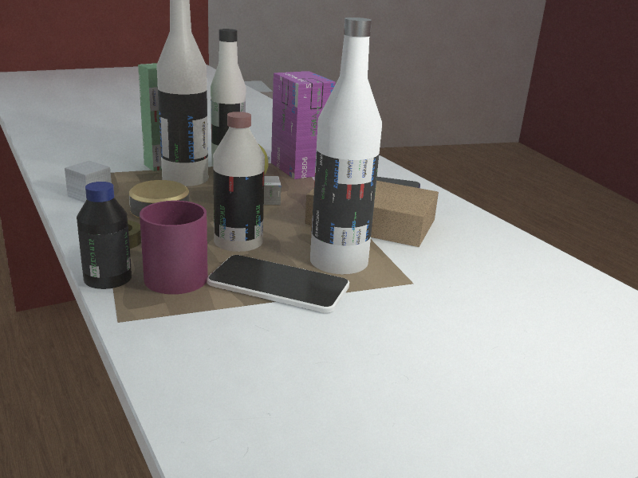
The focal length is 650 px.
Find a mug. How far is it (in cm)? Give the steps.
Position in the image: (174, 246)
Endpoints: (172, 200), (176, 293)
Size in the image = √((176 - 172)² + (293 - 200)²) = 93 px
Real size ≈ 11.3 cm
Depth = focal length · real size / size in the image = 650 · 11.3 / 93 = 79.0 cm
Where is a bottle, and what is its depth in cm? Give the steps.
Position in the image: (238, 187)
Endpoints: (238, 111), (238, 251)
Size in the image = 251 - 111 = 140 px
Real size ≈ 18.0 cm
Depth = focal length · real size / size in the image = 650 · 18.0 / 140 = 83.6 cm
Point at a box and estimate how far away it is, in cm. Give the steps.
Position in the image: (297, 120)
Endpoints: (301, 178), (304, 72)
Size in the image = √((304 - 301)² + (178 - 72)²) = 106 px
Real size ≈ 18.0 cm
Depth = focal length · real size / size in the image = 650 · 18.0 / 106 = 110.4 cm
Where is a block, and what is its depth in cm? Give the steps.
Position in the image: (84, 177)
Endpoints: (66, 183), (110, 178)
Size in the image = √((110 - 66)² + (183 - 178)²) = 44 px
Real size ≈ 6.5 cm
Depth = focal length · real size / size in the image = 650 · 6.5 / 44 = 96.0 cm
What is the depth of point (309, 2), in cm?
334.5
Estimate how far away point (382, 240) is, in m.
0.913
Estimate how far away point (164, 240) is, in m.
0.716
